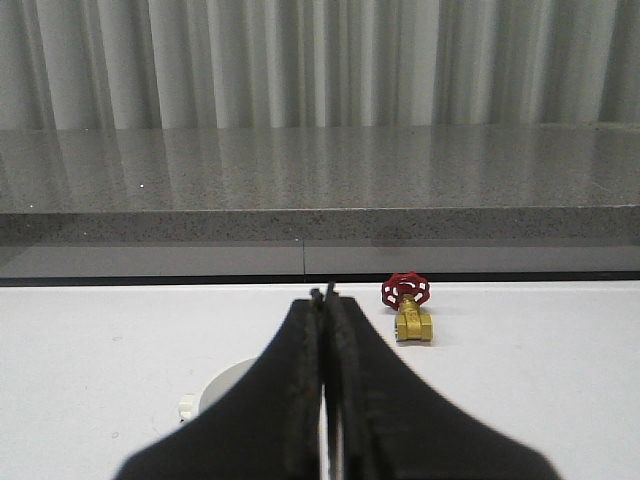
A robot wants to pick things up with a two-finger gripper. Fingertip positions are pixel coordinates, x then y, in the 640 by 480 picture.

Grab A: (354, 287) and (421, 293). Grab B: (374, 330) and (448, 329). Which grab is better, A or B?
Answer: B

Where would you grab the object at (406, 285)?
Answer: [[391, 313], [424, 310]]

